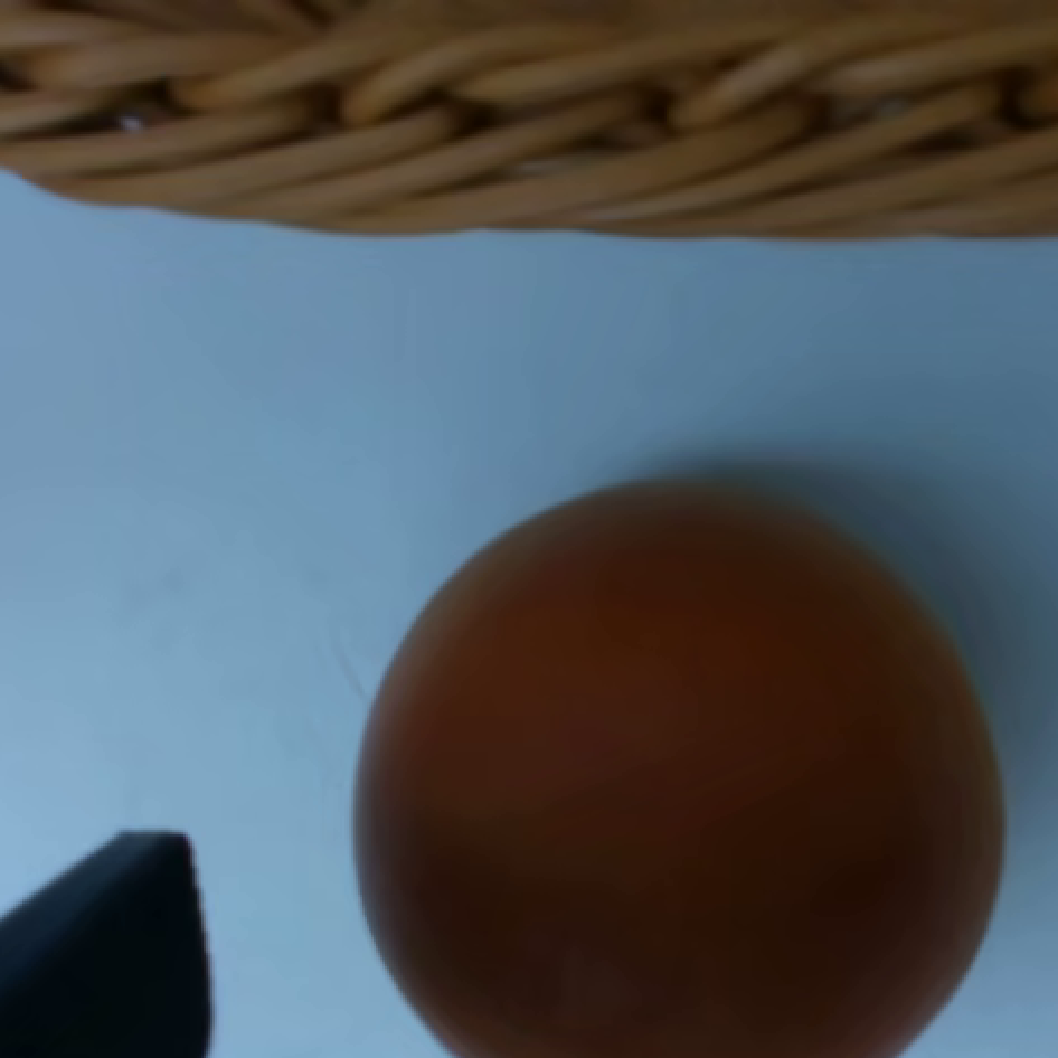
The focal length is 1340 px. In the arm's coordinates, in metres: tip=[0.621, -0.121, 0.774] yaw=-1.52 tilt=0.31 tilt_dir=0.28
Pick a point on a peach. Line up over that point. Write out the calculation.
Peach: at (678, 770)
Going straight down, the gripper lands at: (715, 892)
Offset right in the picture ≈ -0.003 m
Offset up in the picture ≈ 0.011 m
Picture right, in the arm's axes = (cos(yaw), sin(yaw)) = (cos(-1.52), sin(-1.52)) = (0.051, -0.999)
Picture up, in the arm's axes = (-sin(yaw), cos(yaw)) = (0.999, 0.051)
Move = offset right * picture right + offset up * picture up = -0.003 * (0.051, -0.999) + 0.011 * (0.999, 0.051) = (0.011, 0.004) m
Goal = tip + move = (0.621, -0.121) + (0.011, 0.004) = (0.632, -0.117) m
Distance to move = sqrt(0.011^2 + 0.004^2) = 0.012 m
Lined up already (within 0.02 m)? 0.012 < 0.02, so yes
